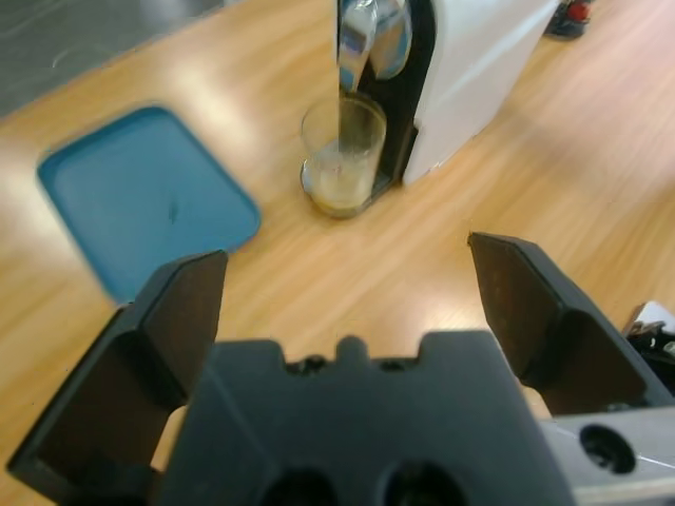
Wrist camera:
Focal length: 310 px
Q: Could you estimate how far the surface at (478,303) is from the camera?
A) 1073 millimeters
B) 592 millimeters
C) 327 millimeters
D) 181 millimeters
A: C)
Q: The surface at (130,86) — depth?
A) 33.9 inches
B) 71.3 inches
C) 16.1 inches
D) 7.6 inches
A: C)
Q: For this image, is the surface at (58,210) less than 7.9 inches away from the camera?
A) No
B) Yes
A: A)
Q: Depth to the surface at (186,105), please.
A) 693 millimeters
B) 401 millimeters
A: B)
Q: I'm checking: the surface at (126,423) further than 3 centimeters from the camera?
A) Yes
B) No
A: A)
